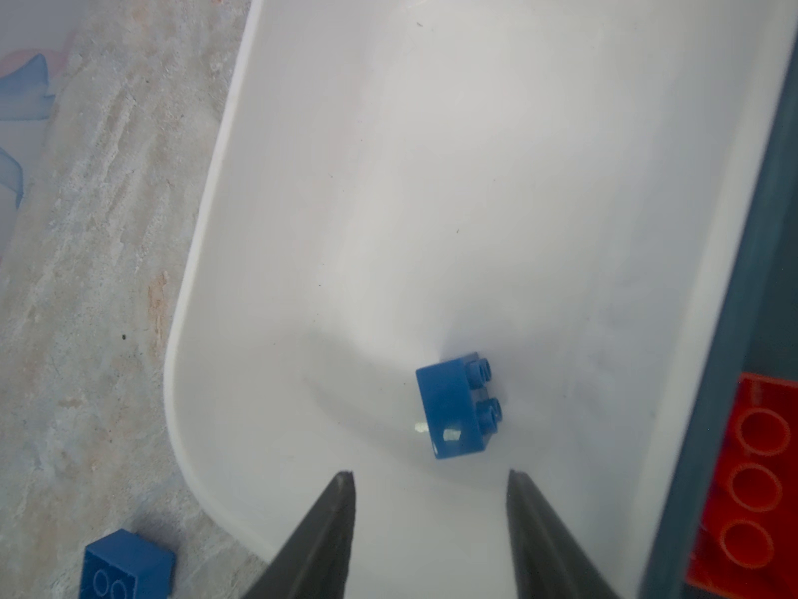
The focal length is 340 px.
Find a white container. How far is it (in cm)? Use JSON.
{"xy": [483, 171], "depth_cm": 15.7}
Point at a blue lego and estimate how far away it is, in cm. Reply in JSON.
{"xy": [463, 415], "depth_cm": 12.3}
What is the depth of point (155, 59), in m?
0.24
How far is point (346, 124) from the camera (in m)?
0.18
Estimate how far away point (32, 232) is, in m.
0.28
